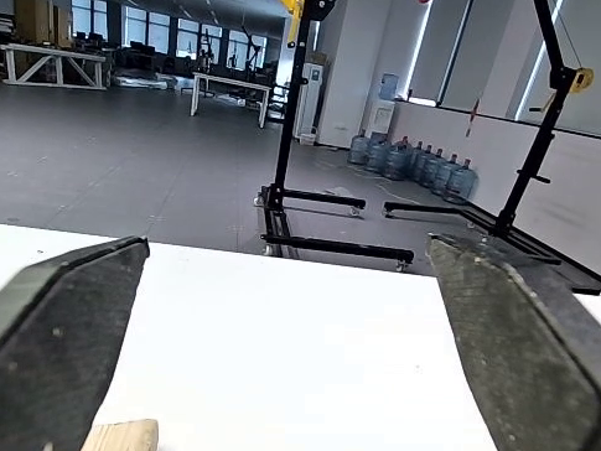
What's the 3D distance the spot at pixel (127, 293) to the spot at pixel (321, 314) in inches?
10.8 inches.

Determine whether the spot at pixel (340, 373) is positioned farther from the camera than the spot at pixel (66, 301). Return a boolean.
True

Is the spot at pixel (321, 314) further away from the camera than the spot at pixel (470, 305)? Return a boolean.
True

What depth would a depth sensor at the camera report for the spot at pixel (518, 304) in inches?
2.6 inches.

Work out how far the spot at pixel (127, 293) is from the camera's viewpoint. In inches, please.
3.3 inches.

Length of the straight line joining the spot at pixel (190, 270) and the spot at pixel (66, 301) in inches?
12.2 inches.

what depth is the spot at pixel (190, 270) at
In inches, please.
14.3 inches.

